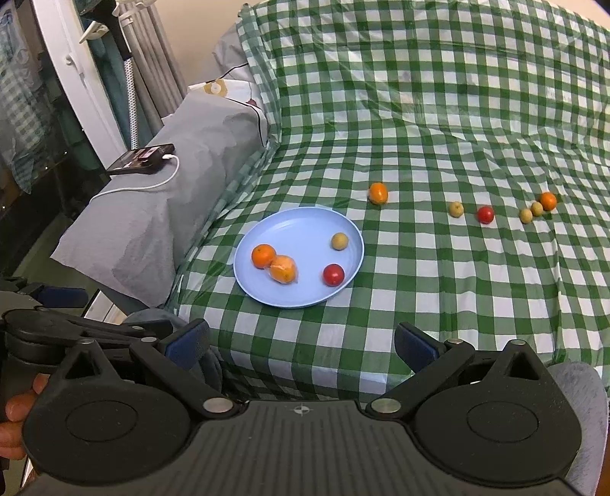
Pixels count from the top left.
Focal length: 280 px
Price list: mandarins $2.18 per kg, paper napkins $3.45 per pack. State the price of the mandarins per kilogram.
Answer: $2.18 per kg
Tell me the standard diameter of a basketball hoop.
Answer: A standard basketball hoop is 18 inches, or about 46 cm, in diameter.
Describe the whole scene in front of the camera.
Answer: A green-and-white checked sheet covers a surface and rises up behind it, with a round plate and several small fruits on it. To the left are grey fabric, a dark device with a white cable, and a window or glass door. Black gripper parts fill the bottom of the view.
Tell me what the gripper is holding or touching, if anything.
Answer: The gripper is open and isn't holding anything.
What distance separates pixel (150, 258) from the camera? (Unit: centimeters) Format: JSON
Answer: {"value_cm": 39.9}
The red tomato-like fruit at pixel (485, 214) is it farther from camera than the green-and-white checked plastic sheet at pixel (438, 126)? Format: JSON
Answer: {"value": false}
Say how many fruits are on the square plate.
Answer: The plate is round, not square, and it has four fruits on it.
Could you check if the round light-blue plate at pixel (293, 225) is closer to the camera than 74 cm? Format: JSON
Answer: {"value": true}
